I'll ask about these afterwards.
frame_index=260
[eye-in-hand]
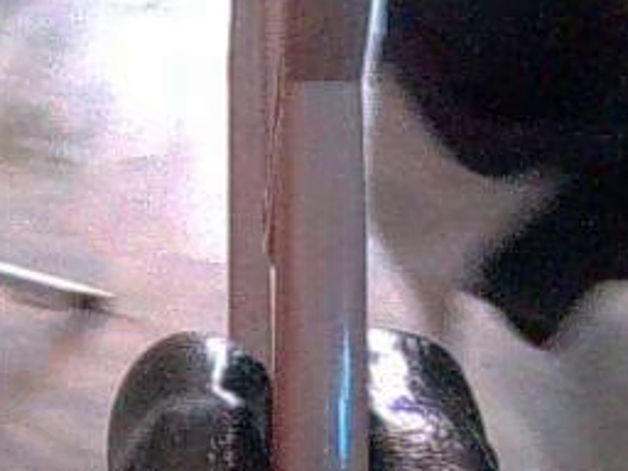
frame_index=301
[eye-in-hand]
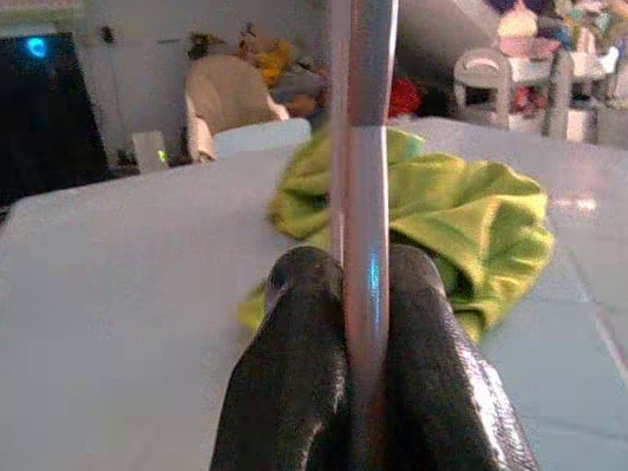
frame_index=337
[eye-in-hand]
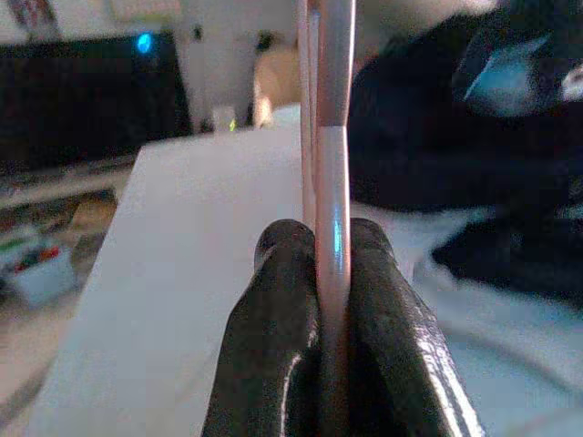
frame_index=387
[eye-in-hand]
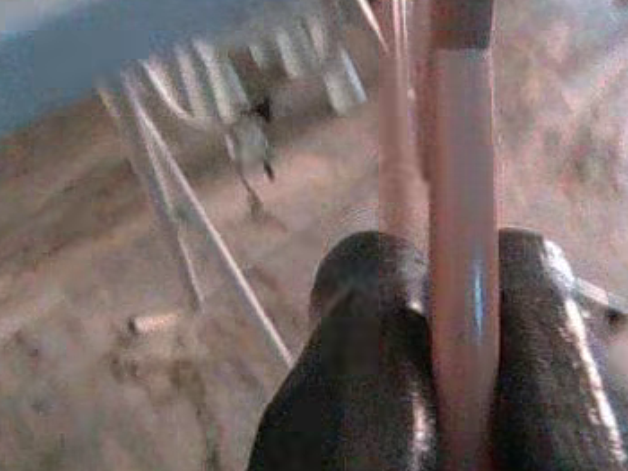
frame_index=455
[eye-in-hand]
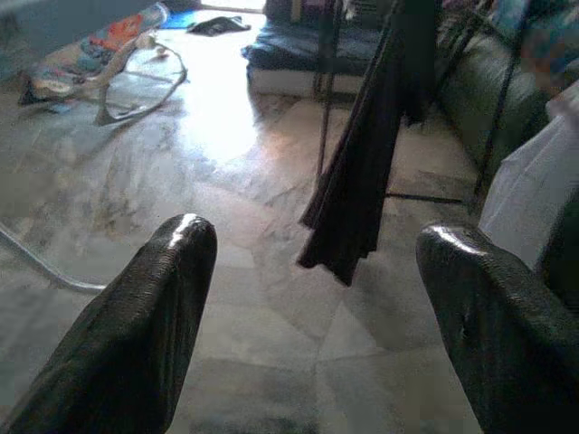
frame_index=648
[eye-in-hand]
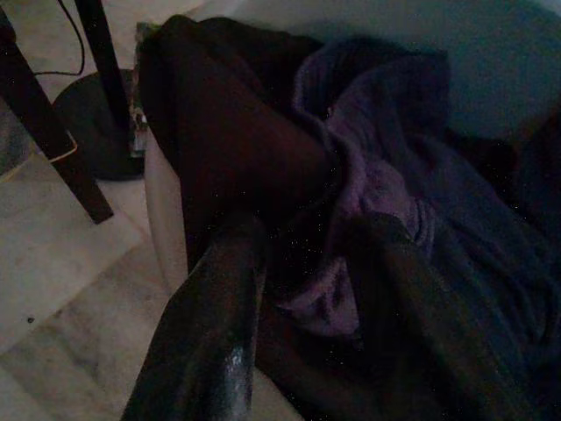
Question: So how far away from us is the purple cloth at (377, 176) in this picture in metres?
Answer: 0.136 m.

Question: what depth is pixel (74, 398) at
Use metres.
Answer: 0.575 m.

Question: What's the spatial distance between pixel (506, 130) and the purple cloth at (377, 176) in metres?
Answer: 0.181 m.

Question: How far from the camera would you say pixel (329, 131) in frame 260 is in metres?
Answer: 0.073 m.

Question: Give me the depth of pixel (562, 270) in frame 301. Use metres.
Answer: 0.338 m.

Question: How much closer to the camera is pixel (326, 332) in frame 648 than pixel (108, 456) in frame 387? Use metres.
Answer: 0.993 m.

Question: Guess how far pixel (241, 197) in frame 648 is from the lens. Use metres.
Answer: 0.101 m.

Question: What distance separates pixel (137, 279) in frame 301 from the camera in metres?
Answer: 0.396 m.

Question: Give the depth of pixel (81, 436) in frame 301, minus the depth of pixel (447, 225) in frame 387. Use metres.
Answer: 0.166 m.

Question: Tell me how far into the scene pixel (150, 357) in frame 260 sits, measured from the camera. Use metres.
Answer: 0.086 m.

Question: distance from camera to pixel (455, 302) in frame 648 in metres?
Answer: 0.063 m.

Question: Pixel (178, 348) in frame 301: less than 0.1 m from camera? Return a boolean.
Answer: False

